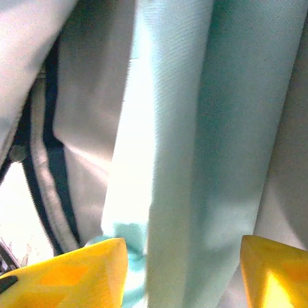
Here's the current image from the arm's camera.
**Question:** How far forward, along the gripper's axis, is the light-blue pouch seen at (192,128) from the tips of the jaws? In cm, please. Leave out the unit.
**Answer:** 1.0

